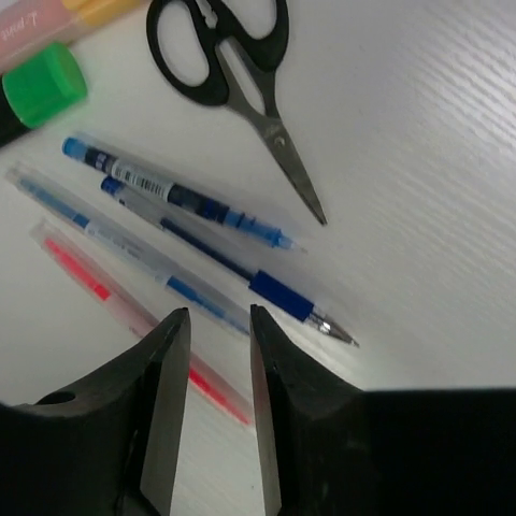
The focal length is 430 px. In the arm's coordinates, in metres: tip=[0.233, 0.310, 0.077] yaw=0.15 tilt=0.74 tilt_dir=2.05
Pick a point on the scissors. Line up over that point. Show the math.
Scissors: at (261, 56)
Going straight down, the gripper lands at: (250, 287)
Error right in the picture ≈ 0.006 m
Error up in the picture ≈ 0.096 m
Picture right, in the arm's axes = (cos(yaw), sin(yaw)) = (cos(0.15), sin(0.15)) = (0.989, 0.149)
Picture up, in the arm's axes = (-sin(yaw), cos(yaw)) = (-0.149, 0.989)
Move = error right * picture right + error up * picture up = 0.006 * (0.989, 0.149) + 0.096 * (-0.149, 0.989) = (-0.008, 0.096) m
Target = tip + move = (0.233, 0.310) + (-0.008, 0.096) = (0.225, 0.406) m
Length of the move = sqrt((-0.008)^2 + 0.096^2) = 0.096 m
Lined up before moving (within 0.02 m)? 0.096 >= 0.02, so no
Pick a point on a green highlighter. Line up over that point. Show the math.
Green highlighter: at (20, 101)
Going straight down, the gripper lands at: (250, 287)
Error right in the picture ≈ -0.102 m
Error up in the picture ≈ 0.083 m
Picture right, in the arm's axes = (cos(yaw), sin(yaw)) = (cos(0.15), sin(0.15)) = (0.989, 0.149)
Picture up, in the arm's axes = (-sin(yaw), cos(yaw)) = (-0.149, 0.989)
Move = error right * picture right + error up * picture up = -0.102 * (0.989, 0.149) + 0.083 * (-0.149, 0.989) = (-0.113, 0.067) m
Target = tip + move = (0.233, 0.310) + (-0.113, 0.067) = (0.120, 0.377) m
Length of the move = sqrt((-0.113)^2 + 0.067^2) = 0.131 m
Lined up before moving (within 0.02 m)? 0.131 >= 0.02, so no
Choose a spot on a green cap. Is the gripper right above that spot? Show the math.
Green cap: at (46, 83)
Going straight down, the gripper lands at: (250, 287)
Error right in the picture ≈ -0.087 m
Error up in the picture ≈ 0.090 m
Picture right, in the arm's axes = (cos(yaw), sin(yaw)) = (cos(0.15), sin(0.15)) = (0.989, 0.149)
Picture up, in the arm's axes = (-sin(yaw), cos(yaw)) = (-0.149, 0.989)
Move = error right * picture right + error up * picture up = -0.087 * (0.989, 0.149) + 0.090 * (-0.149, 0.989) = (-0.099, 0.076) m
Target = tip + move = (0.233, 0.310) + (-0.099, 0.076) = (0.134, 0.386) m
Length of the move = sqrt((-0.099)^2 + 0.076^2) = 0.125 m
Lined up (within 0.02 m)? 0.125 >= 0.02, so no
